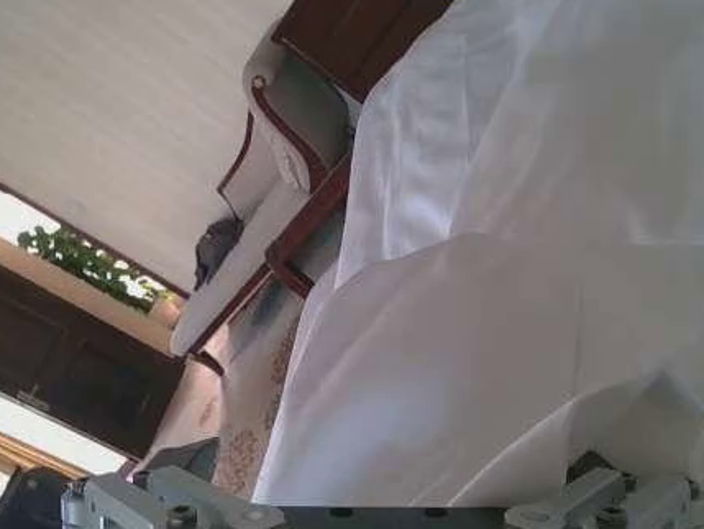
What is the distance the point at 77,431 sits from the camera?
442.6cm

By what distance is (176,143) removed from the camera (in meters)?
3.85

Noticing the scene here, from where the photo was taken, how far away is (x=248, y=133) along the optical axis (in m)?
3.73

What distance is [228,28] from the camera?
3.41 m

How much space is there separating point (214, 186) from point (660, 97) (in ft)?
12.53

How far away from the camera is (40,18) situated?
348.7cm

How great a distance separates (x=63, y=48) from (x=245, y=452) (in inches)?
95.71

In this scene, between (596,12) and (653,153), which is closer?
(653,153)

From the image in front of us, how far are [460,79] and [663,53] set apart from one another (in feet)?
2.24

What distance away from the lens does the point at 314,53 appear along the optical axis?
298.1cm

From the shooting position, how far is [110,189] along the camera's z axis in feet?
13.43

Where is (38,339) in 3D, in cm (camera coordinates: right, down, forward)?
(-228.2, 54.5, 460.8)

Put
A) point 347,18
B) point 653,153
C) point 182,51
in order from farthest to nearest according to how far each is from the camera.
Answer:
point 182,51
point 347,18
point 653,153

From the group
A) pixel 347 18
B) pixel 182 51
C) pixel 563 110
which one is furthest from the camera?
pixel 182 51

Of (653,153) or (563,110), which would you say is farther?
(563,110)

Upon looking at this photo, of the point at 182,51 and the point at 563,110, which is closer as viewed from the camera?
the point at 563,110

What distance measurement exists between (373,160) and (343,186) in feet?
1.35

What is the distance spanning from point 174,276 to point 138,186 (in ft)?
2.34

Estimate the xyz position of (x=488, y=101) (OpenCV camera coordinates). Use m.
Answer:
(0.178, -0.213, 0.856)

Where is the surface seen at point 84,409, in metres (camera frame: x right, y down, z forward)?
(-1.925, 1.047, 4.534)

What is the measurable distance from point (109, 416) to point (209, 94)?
2479 millimetres

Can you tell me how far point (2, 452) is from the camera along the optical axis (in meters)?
4.51

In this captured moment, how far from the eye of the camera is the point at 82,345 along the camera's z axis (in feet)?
15.64
